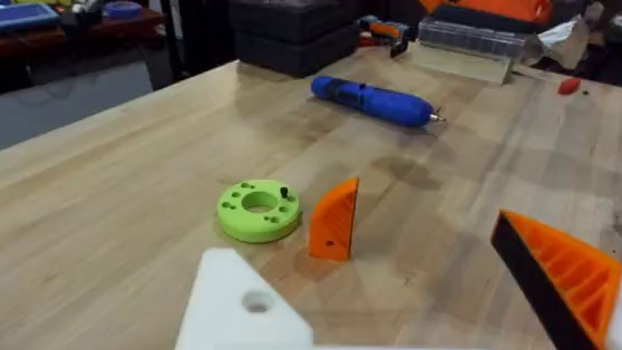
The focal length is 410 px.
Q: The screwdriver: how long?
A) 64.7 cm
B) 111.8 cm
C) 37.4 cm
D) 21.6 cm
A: D
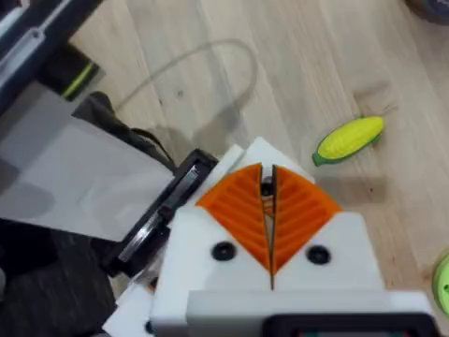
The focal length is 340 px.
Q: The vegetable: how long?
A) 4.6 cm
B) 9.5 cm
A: B
